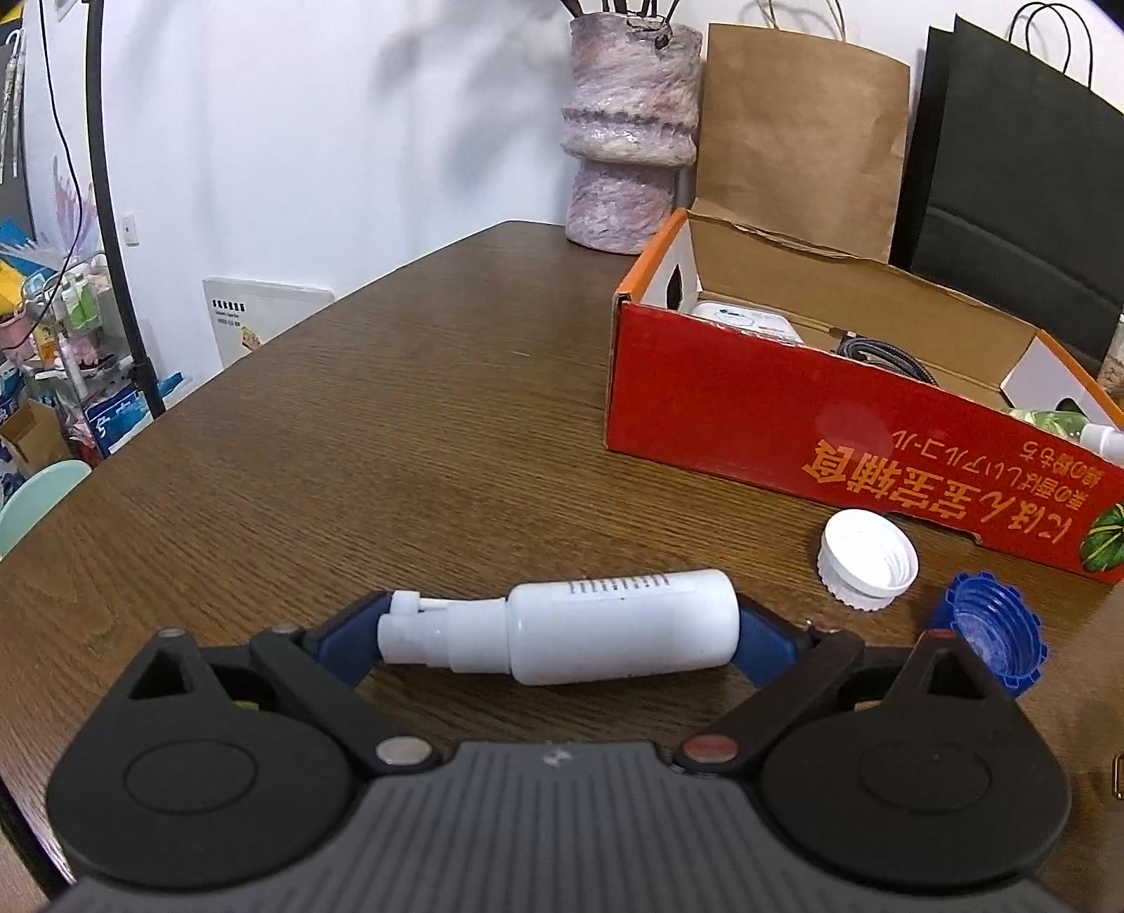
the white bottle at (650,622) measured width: 26 millimeters
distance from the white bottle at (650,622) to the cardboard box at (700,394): 101 millimeters
